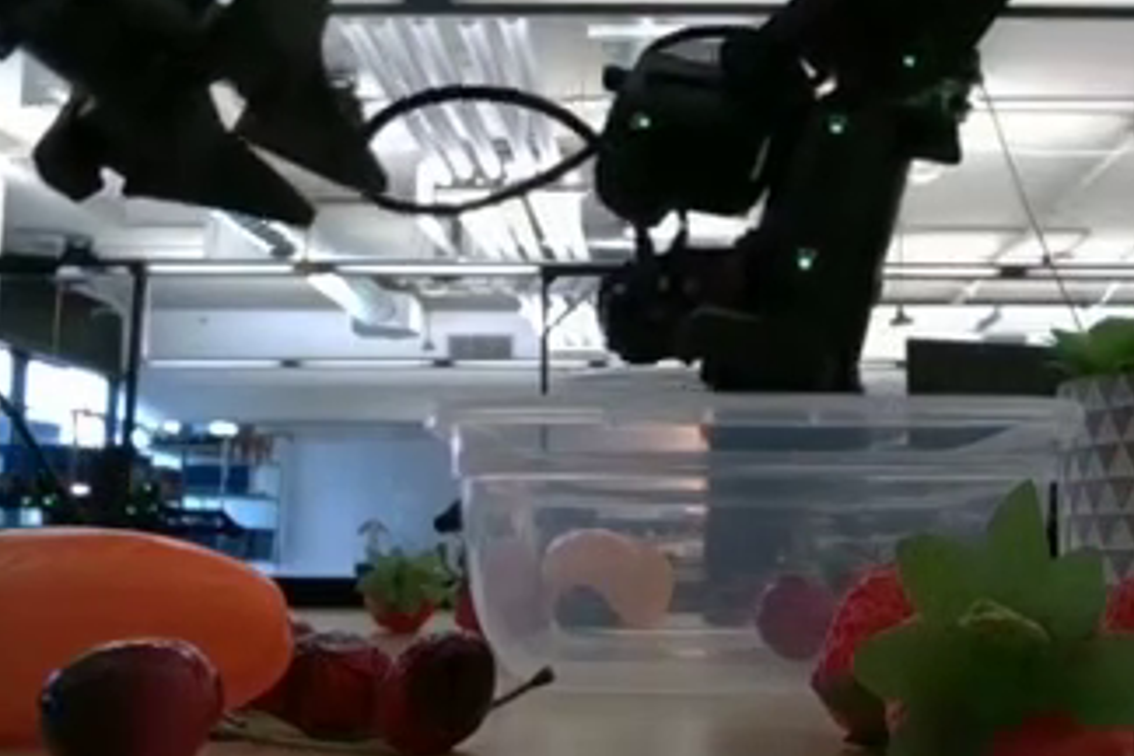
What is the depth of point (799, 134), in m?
0.482
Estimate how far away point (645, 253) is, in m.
0.470
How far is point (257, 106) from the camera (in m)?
0.430
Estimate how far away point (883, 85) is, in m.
0.499
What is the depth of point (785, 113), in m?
0.499
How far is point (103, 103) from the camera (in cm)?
44.6
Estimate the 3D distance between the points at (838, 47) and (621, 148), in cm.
10.3
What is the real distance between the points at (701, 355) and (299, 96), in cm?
20.2
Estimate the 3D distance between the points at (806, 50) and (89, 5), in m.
0.273
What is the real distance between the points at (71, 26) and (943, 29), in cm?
33.9
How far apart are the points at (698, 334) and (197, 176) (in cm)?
24.9
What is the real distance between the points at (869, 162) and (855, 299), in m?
0.057
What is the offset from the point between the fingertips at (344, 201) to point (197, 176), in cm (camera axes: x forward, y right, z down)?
-1.8, -5.9, -0.7
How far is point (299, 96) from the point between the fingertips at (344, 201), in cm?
6.6
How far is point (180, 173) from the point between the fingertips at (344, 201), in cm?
6.9
